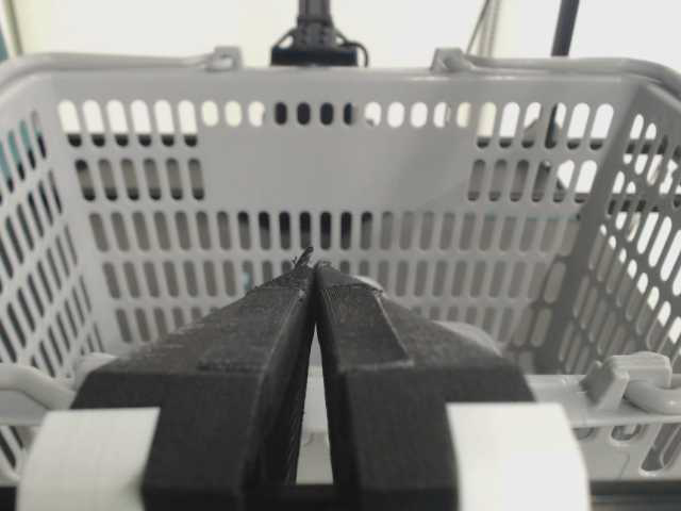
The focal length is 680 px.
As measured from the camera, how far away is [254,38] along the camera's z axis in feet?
3.899

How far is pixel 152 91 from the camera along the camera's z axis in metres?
0.426

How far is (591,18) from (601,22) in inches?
0.93

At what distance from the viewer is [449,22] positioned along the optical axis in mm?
1188

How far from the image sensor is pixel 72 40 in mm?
1190

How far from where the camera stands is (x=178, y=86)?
0.424m

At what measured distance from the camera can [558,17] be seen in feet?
3.910

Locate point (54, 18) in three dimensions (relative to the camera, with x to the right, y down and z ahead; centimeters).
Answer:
(-47.4, -40.3, 116.9)

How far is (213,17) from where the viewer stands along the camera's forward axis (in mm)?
1169

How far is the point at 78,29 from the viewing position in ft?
3.871

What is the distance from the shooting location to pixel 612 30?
4.169ft

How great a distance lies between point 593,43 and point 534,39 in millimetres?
143

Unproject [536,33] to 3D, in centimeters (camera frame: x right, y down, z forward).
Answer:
(37.5, -39.1, 121.4)

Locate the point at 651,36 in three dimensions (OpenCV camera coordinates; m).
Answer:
(0.619, -0.409, 1.286)
